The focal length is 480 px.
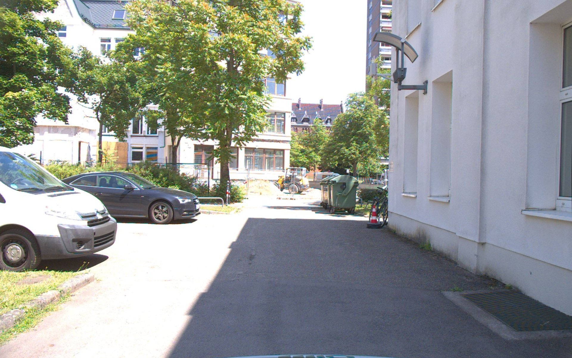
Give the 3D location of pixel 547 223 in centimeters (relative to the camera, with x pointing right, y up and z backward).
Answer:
(302, -52, -565)

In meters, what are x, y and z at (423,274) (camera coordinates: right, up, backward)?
(1.99, -1.40, -7.20)

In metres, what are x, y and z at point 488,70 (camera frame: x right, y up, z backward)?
(2.95, 1.51, -7.18)

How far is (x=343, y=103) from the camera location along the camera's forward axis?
66587mm

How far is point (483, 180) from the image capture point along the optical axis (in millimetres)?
7192

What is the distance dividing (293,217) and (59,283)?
10.7 meters

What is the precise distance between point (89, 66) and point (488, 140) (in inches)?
788

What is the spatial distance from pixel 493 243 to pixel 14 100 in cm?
2103

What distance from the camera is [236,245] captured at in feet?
33.0

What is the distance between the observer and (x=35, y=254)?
685cm

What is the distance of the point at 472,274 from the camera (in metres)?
7.30

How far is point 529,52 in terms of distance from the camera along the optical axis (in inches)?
240

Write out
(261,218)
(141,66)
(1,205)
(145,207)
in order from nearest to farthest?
(1,205) → (145,207) → (261,218) → (141,66)

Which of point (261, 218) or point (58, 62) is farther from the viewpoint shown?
point (58, 62)

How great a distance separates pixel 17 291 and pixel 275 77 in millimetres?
23147

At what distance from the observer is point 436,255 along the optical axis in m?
8.92

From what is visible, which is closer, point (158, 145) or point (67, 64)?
point (67, 64)

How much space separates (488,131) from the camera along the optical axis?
7.18m

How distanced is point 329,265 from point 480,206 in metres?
2.51

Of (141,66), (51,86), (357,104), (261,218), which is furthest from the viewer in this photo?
(357,104)

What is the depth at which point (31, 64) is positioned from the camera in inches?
854

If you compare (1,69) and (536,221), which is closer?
(536,221)

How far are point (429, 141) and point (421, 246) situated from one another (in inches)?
82.5
